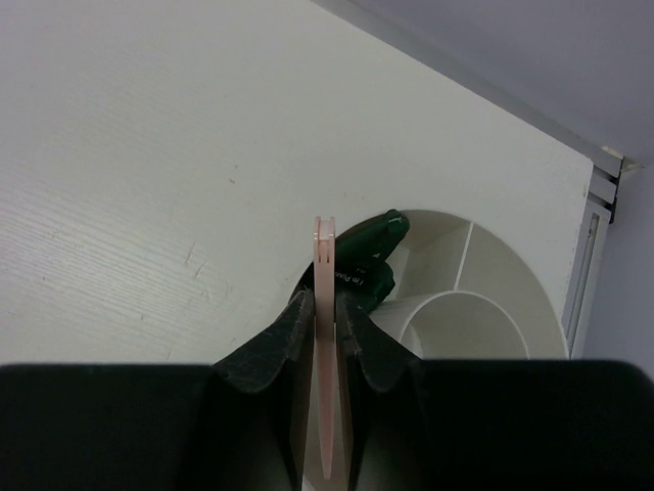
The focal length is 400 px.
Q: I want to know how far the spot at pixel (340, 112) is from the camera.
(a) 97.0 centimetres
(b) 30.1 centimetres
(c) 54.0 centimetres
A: b
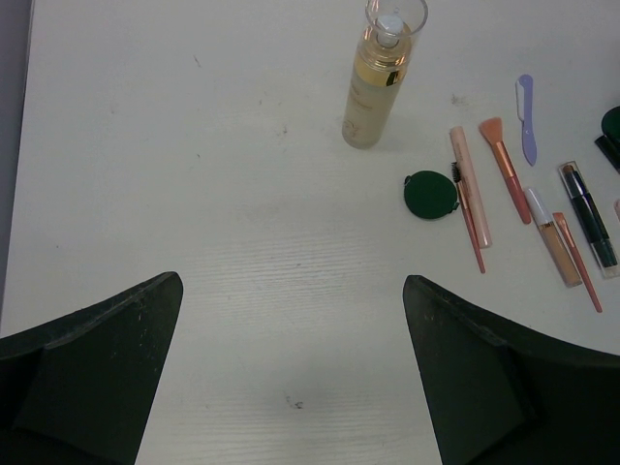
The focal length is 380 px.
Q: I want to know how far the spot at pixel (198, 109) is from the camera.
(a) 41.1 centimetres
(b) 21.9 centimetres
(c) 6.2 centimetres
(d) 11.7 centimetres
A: a
